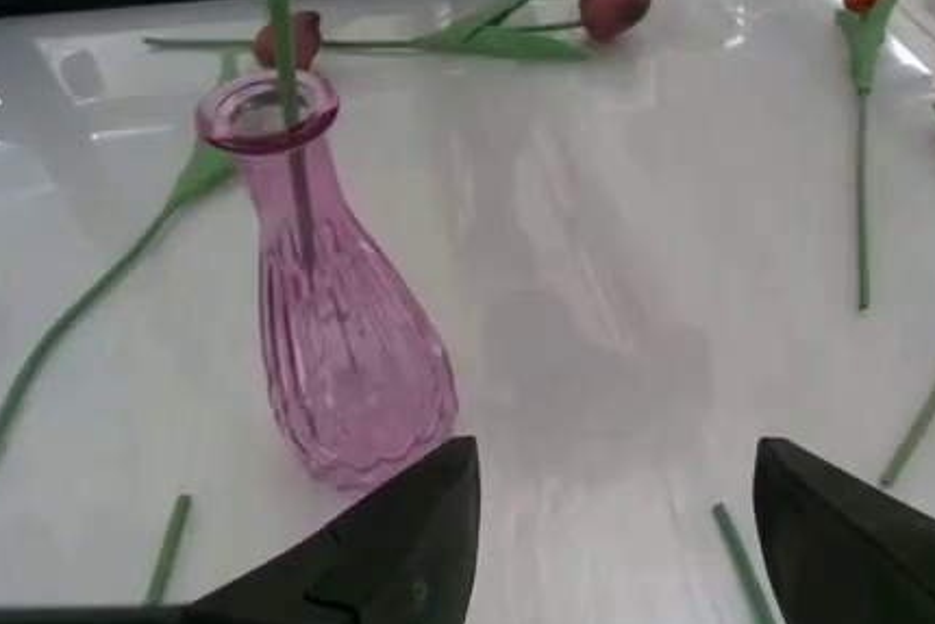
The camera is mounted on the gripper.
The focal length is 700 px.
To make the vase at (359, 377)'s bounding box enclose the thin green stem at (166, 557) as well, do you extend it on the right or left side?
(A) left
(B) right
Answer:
A
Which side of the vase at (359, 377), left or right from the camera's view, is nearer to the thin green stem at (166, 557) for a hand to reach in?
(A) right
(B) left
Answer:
B
